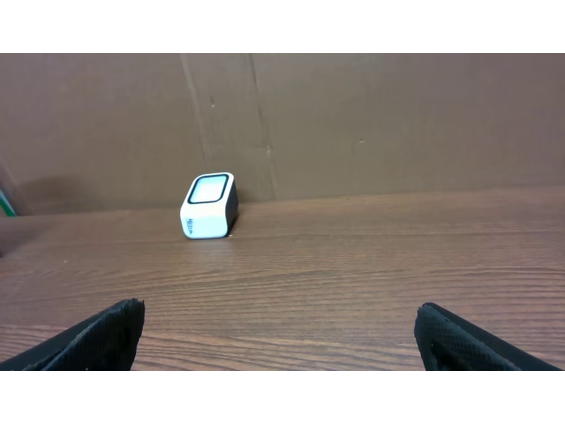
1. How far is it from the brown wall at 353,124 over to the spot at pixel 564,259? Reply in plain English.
The brown wall at 353,124 and the spot at pixel 564,259 sit about 368 millimeters from each other.
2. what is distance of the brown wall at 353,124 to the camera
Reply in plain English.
The image puts the brown wall at 353,124 at a depth of 550 millimeters.
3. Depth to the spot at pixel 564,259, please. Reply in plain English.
The z-distance from the camera to the spot at pixel 564,259 is 353 millimeters.
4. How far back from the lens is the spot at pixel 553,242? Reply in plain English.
From the viewpoint of this photo, the spot at pixel 553,242 is 385 millimeters away.
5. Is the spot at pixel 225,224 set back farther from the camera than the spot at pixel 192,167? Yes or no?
No.
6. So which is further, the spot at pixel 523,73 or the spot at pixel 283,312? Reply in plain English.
For the spot at pixel 523,73 versus the spot at pixel 283,312, the deeper object is the spot at pixel 523,73.
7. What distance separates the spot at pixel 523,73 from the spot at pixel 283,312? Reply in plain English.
Between the spot at pixel 523,73 and the spot at pixel 283,312, the distance is 535 millimeters.
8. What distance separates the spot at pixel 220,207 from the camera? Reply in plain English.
The spot at pixel 220,207 has a depth from the camera of 514 millimeters.
